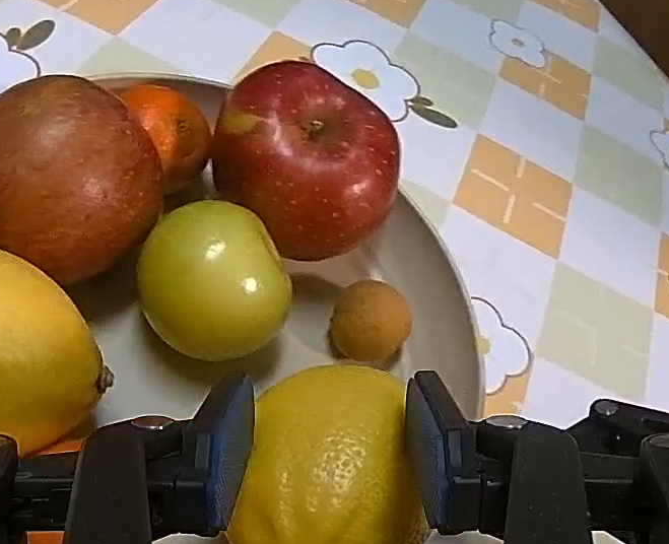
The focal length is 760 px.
> Which is farther out, the beige plate seen at (419, 283) or the yellow lemon seen at (327, 480)? Reply in plain English.
Ranking the beige plate seen at (419, 283) and the yellow lemon seen at (327, 480) by depth, the farther comes out as the beige plate.
> Compute the depth of the small orange fruit seen at (370, 320) in camera coordinates. Reply in plain English.
The range from the camera to the small orange fruit seen at (370, 320) is 24.6cm.
> How far is it from the spot at pixel (65, 422) over to the yellow lemon seen at (327, 480)? Reply in plain English.
The Euclidean distance from the spot at pixel (65, 422) to the yellow lemon seen at (327, 480) measures 7.7cm.
> How far does the spot at pixel (468, 482) lie from the point of view of this shot? Reply in plain English.
Looking through the camera, the spot at pixel (468, 482) is about 11.3cm away.
